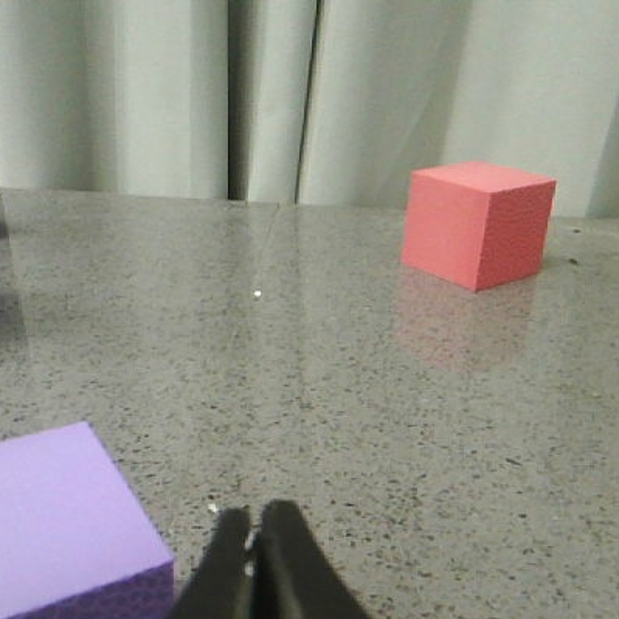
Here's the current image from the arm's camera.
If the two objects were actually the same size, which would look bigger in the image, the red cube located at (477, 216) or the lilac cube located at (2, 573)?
the lilac cube
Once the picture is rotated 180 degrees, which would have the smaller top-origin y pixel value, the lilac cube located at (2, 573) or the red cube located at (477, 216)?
the lilac cube
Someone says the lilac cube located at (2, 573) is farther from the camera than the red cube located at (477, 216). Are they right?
no
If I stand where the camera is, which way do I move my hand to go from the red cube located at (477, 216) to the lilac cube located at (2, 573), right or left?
left
